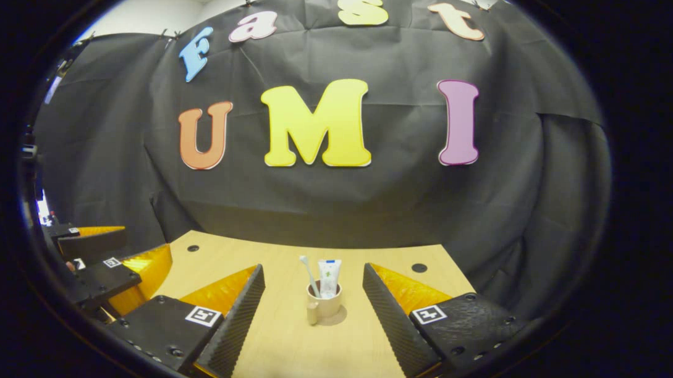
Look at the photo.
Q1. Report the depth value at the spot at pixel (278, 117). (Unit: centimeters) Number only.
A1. 60.7

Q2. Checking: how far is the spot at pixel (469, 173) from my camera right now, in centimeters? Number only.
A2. 54.8

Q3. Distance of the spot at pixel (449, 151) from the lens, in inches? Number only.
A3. 21.1

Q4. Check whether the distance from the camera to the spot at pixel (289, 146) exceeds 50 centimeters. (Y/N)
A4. Y

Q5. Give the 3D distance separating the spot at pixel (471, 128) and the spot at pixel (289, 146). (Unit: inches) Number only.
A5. 23.9

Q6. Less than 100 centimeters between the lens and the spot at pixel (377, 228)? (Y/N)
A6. Y

